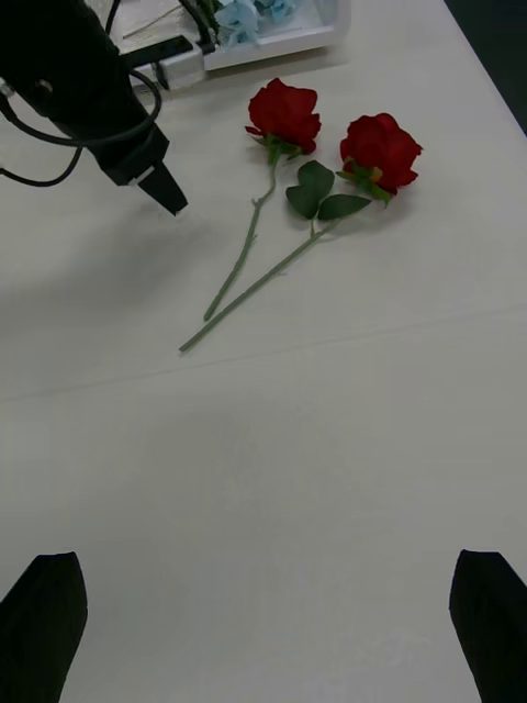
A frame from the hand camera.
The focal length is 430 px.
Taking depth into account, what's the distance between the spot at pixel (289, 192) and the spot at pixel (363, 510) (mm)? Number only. 347
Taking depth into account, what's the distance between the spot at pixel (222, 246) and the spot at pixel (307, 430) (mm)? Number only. 233
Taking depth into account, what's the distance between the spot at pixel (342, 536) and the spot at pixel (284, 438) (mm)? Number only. 94
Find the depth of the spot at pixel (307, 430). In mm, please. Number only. 394
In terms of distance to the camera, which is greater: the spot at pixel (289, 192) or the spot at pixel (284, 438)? spot at pixel (289, 192)
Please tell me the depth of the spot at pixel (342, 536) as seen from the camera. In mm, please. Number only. 354
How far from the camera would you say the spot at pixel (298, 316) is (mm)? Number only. 444
